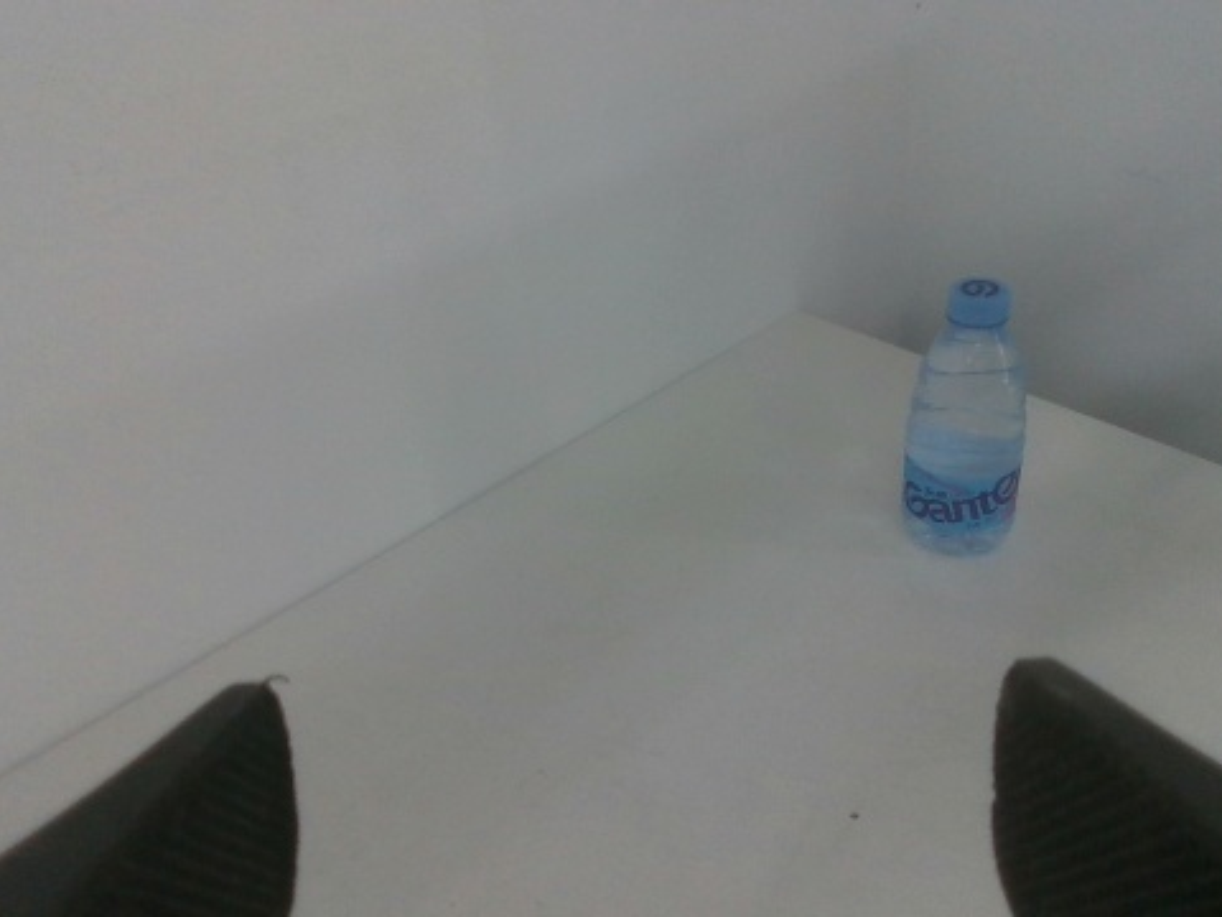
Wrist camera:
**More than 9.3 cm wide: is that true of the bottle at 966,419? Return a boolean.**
false

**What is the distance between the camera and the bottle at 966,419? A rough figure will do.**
62 cm

